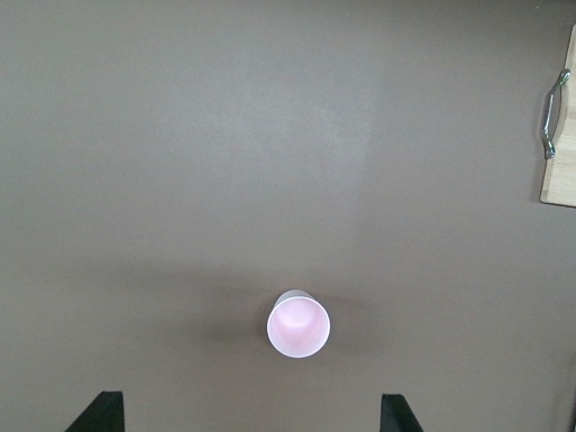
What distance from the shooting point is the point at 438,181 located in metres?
0.600

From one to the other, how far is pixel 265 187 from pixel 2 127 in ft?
1.158

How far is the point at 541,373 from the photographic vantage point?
625 millimetres

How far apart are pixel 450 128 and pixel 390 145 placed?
0.280ft

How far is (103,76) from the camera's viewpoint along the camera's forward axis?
0.569 meters

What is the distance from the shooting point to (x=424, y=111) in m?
0.592

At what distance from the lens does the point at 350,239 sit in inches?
23.60

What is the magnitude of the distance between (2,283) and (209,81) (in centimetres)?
39.2

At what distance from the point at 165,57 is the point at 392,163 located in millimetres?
329

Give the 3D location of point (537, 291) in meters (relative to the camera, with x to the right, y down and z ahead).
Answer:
(0.355, 0.107, 0.616)

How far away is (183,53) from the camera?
22.54 inches

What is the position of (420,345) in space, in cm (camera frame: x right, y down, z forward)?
(18.9, 18.5, 61.4)

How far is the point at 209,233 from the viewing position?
589mm

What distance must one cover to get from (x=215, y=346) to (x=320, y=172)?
282 mm

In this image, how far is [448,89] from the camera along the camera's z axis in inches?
23.31

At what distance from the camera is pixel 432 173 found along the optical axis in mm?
598

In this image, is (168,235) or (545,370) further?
(545,370)

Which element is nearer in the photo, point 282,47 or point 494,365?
point 282,47

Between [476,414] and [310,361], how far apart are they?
26.0cm

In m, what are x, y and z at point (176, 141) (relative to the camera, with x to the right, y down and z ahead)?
(-0.147, -0.098, 0.579)
